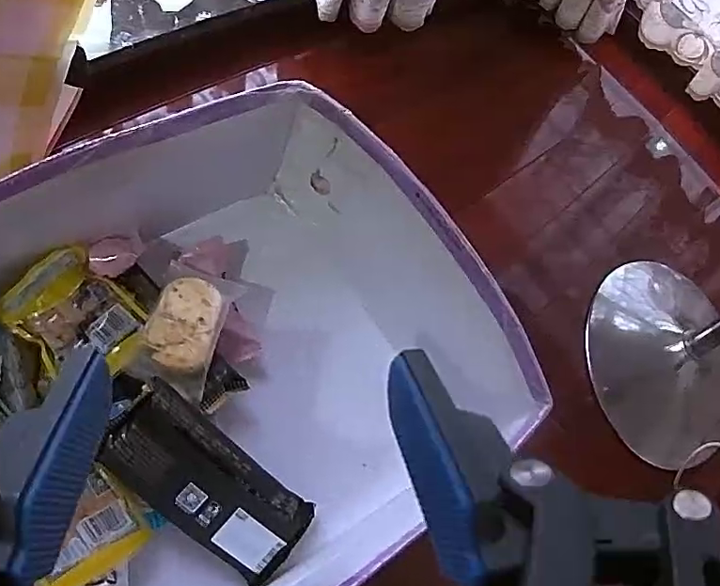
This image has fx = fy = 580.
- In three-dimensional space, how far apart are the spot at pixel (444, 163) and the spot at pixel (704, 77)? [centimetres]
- 85 centimetres
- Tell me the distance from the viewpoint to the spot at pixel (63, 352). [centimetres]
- 31 centimetres
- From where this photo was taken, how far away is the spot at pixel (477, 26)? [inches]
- 59 inches
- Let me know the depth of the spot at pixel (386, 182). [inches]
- 13 inches
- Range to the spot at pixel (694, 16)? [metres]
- 1.25 metres
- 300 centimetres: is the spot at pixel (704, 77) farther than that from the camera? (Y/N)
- N
